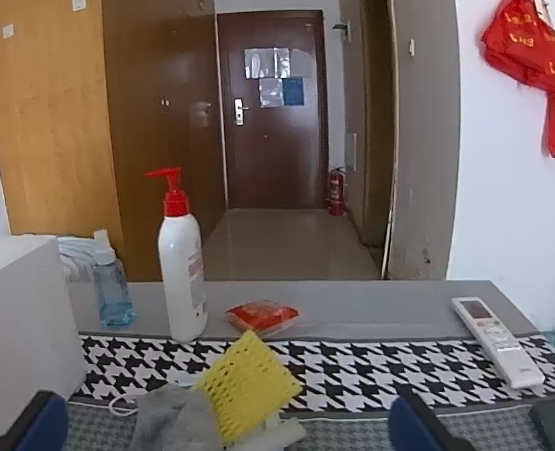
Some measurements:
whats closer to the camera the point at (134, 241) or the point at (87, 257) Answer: the point at (87, 257)
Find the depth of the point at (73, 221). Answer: 1.5 m
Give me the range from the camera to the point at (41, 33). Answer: 1.3 m
